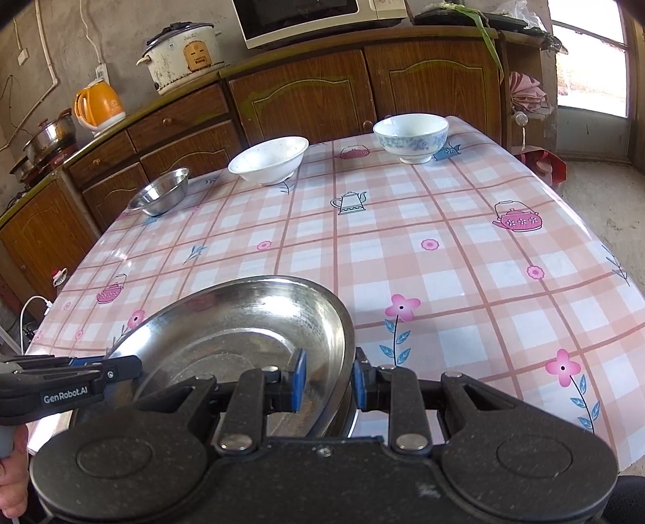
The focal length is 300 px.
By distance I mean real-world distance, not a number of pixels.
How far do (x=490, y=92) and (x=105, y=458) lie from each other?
0.934 m

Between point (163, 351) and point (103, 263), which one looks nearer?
point (163, 351)

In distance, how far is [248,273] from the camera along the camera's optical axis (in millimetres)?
340

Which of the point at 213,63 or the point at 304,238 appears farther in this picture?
the point at 213,63

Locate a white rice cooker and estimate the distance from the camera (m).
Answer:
(181, 56), 0.685 m

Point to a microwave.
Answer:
(318,14)

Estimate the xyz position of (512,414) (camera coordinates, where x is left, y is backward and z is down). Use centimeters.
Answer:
(-4.7, -5.8, 3.2)

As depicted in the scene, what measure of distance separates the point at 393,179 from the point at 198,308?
342 millimetres

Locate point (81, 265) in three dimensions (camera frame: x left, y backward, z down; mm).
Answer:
(534, -504, -40)

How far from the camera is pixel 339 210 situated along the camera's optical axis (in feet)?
1.297

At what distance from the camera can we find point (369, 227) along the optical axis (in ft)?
1.148

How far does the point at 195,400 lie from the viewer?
0.241 ft

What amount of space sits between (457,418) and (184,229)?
0.509 m

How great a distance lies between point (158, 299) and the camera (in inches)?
13.96

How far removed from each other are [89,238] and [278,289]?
48.80 inches

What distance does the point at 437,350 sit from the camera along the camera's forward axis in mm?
215

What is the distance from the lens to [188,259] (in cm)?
40.3

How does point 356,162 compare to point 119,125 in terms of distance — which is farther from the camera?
point 119,125

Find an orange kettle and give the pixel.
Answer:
(98,105)

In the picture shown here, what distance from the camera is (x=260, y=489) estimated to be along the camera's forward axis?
0.044 meters
